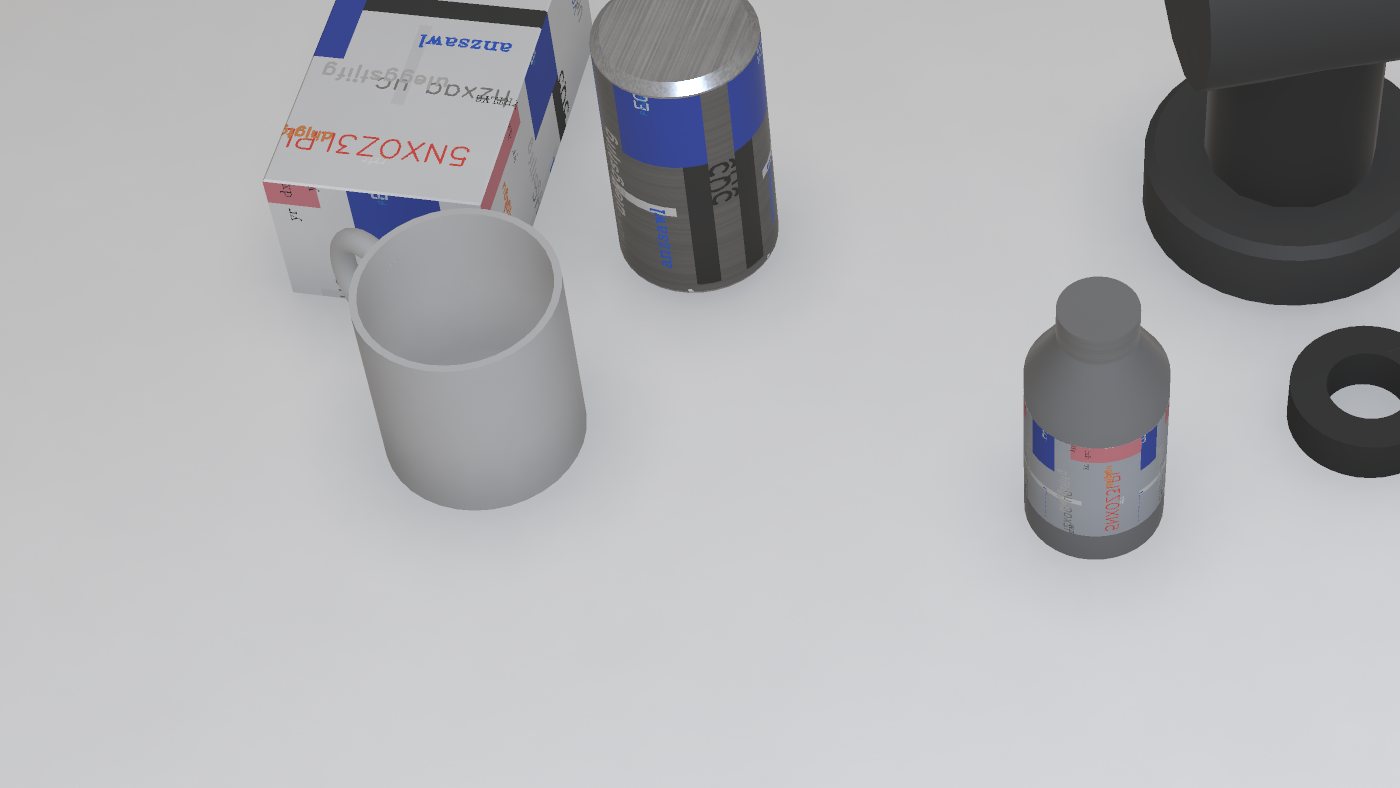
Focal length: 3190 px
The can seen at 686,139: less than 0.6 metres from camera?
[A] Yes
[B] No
[B]
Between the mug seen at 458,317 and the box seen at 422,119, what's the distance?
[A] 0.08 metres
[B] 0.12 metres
[A]
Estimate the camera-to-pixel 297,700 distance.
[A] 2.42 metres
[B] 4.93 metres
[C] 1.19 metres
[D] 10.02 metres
[C]
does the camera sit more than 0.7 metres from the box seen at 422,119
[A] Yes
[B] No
[A]
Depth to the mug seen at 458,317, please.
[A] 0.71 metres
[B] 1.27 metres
[B]
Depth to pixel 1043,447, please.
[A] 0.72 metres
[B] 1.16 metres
[B]
